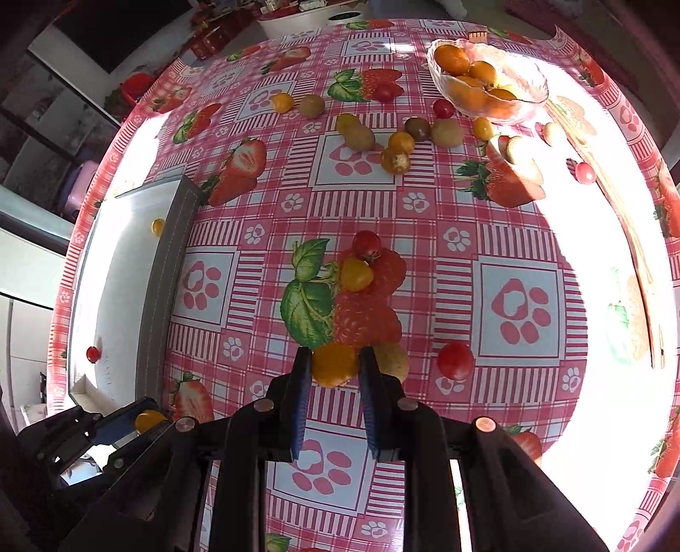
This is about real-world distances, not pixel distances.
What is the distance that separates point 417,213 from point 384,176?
42 millimetres

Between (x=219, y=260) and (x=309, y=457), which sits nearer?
(x=309, y=457)

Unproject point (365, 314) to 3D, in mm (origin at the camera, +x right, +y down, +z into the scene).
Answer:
(21, 16, 167)

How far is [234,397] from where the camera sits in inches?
6.93

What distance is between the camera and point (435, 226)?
6.62 inches

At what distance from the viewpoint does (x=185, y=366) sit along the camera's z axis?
0.194 meters

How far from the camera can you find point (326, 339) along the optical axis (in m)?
0.169

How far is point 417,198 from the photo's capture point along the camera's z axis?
6.93 inches

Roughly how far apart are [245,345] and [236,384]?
3.1cm

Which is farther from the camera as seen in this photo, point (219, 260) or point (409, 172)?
point (219, 260)

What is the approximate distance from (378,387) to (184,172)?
0.318 metres

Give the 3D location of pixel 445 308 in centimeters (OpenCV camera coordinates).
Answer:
(7.1, 1.2, 15.5)

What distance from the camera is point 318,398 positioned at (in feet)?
0.529

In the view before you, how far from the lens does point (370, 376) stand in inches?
3.70

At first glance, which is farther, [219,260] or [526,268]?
[219,260]

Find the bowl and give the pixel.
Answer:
[531,89]

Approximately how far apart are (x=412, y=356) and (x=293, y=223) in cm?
12.9

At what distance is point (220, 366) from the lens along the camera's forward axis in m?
0.185
